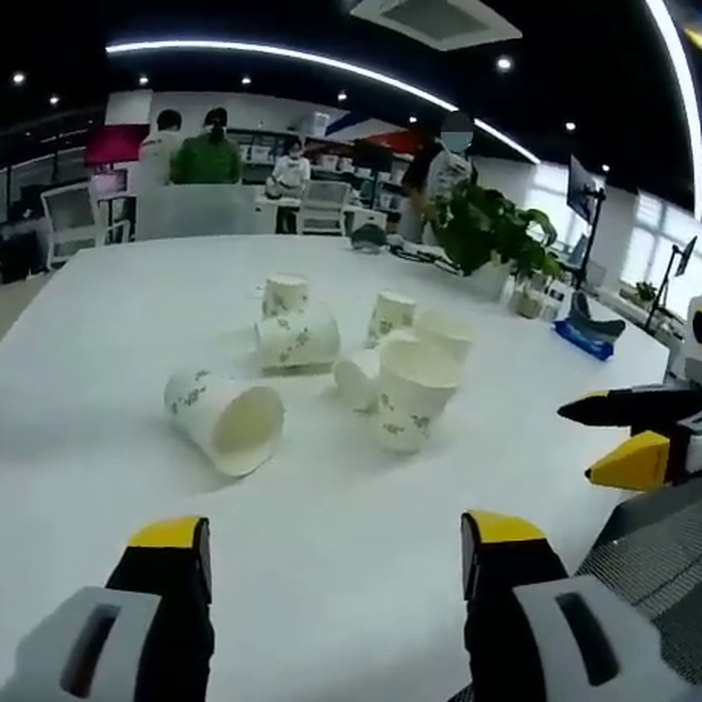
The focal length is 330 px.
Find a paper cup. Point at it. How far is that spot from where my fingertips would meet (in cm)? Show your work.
Where the fingertips would meet: at (327, 494), depth ~ 12.4 cm
Paper cup: at (297, 338), depth ~ 34.5 cm
Ahead = object depth - fingertip depth = 34.5 - 12.4 = 22.1 cm
Right of the fingertips ~ -3.6 cm
Down from the fingertips ~ -8.3 cm
Straight-line distance = sqrt(ahead**2 + right**2 + down**2) = sqrt(22.1**2 + (-3.6)**2 + (-8.3)**2) = 23.9 cm
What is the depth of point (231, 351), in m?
0.392
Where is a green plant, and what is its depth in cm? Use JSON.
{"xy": [481, 229], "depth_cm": 66.8}
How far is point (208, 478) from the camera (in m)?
0.228
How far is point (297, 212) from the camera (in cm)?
270.5
